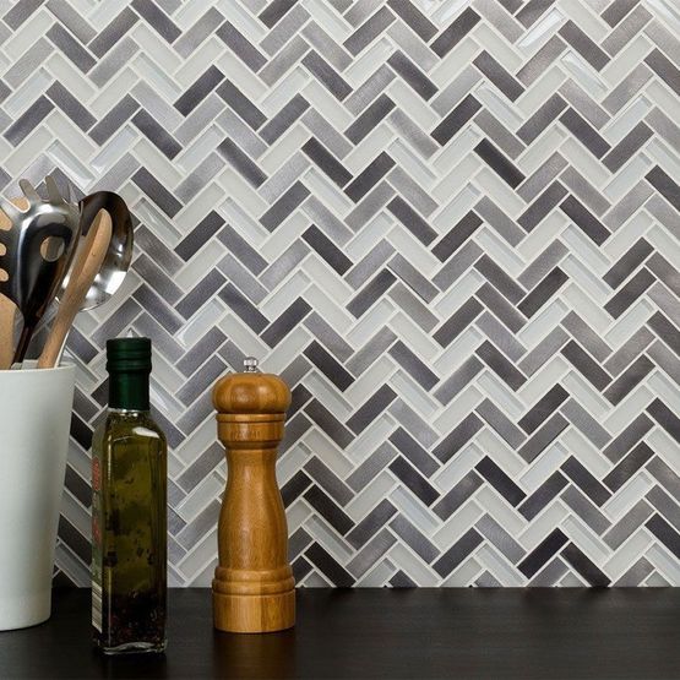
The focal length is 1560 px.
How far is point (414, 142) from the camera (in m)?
1.425
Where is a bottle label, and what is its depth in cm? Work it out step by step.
Position in the image: (96, 543)
Edges: (94, 455), (99, 631)
Size in pixels = sqrt((99 - 94)^2 + (631 - 455)^2) = 176 px
Physical size: about 13.9 cm
Depth = focal length * physical size / size in pixels = 1560 * 13.9 / 176 = 123.2 cm
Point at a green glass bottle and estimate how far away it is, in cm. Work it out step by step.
Position in the image: (129, 510)
Edges: (129, 338), (129, 649)
Size in pixels = 649 - 338 = 311 px
Physical size: about 24.4 cm
Depth = focal length * physical size / size in pixels = 1560 * 24.4 / 311 = 122.4 cm
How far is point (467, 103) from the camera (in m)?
1.426
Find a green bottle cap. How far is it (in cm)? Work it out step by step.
Position in the image: (129, 373)
Edges: (128, 338), (129, 408)
Size in pixels = sqrt((129 - 128)^2 + (408 - 338)^2) = 70 px
Physical size: about 5.5 cm
Depth = focal length * physical size / size in pixels = 1560 * 5.5 / 70 = 122.6 cm
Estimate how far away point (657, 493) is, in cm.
142.4
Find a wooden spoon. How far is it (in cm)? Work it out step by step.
Position in the image: (77, 286)
Edges: (44, 368), (107, 212)
Size in pixels = sqrt((107 - 44)^2 + (368 - 212)^2) = 168 px
Physical size: about 14.3 cm
Depth = focal length * physical size / size in pixels = 1560 * 14.3 / 168 = 132.8 cm
